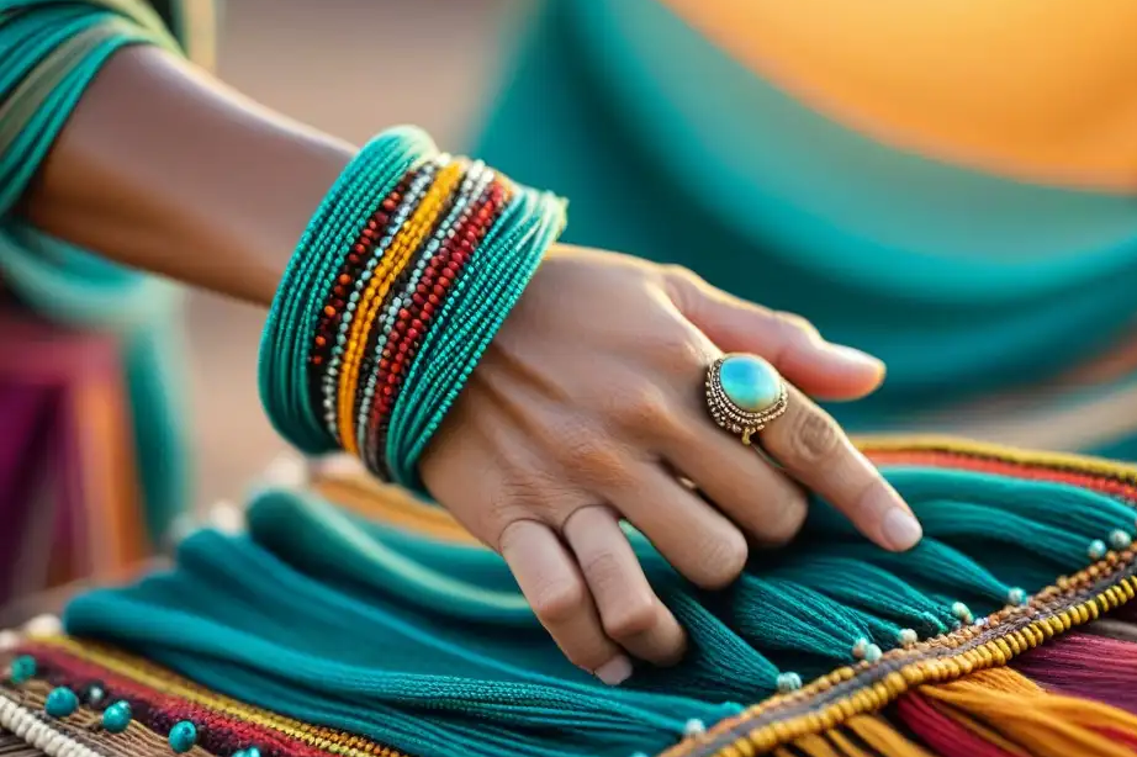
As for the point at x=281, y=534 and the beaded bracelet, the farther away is the point at x=281, y=534.
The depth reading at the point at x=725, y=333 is 51.2 centimeters.
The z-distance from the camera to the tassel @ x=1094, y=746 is 42.7 centimeters.
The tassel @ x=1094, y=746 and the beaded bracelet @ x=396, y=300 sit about 21.8 centimeters from each other.
